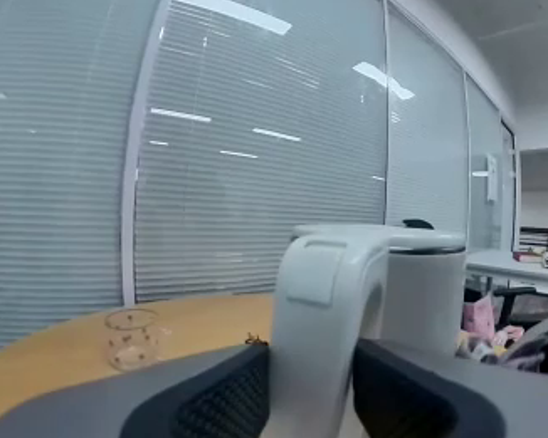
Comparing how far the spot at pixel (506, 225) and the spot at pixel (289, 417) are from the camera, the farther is the spot at pixel (506, 225).
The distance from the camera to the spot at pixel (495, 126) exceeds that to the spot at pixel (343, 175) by 0.952 metres.
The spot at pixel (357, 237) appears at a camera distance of 0.104 metres.
